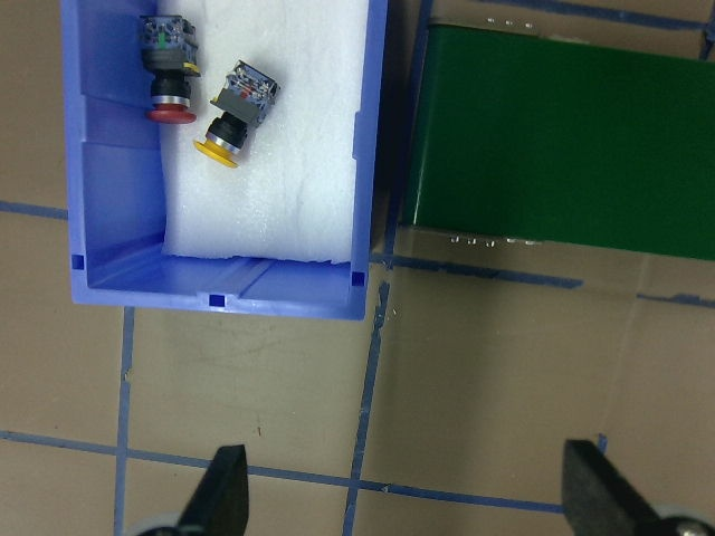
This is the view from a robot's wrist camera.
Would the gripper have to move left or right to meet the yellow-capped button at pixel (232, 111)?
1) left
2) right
1
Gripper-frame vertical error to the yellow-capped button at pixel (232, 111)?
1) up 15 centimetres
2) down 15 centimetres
1
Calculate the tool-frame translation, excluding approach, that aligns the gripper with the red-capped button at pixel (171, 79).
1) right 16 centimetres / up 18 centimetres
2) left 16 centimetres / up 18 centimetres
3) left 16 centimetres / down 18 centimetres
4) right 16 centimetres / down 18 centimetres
2
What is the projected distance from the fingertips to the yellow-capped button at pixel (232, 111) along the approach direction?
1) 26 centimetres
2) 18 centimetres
1
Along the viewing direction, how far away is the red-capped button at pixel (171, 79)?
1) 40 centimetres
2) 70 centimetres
1
